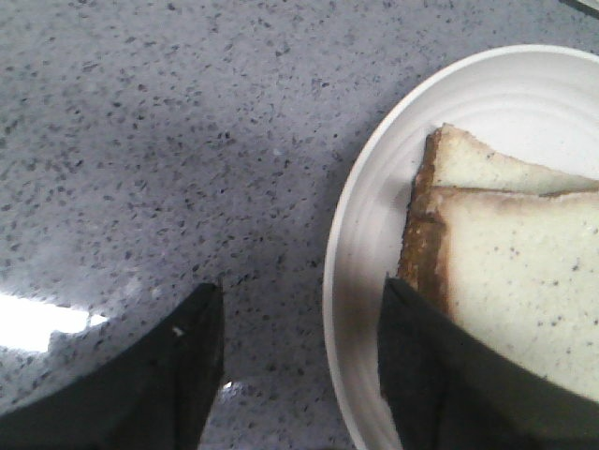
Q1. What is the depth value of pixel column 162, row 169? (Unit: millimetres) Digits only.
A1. 172

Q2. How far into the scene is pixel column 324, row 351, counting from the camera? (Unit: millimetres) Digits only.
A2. 180

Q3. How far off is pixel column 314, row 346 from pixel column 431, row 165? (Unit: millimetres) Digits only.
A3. 84

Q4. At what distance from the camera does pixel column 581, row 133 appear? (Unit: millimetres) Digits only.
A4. 215

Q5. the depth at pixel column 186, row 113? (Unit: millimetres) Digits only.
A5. 177

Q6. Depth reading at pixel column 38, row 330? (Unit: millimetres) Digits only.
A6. 156

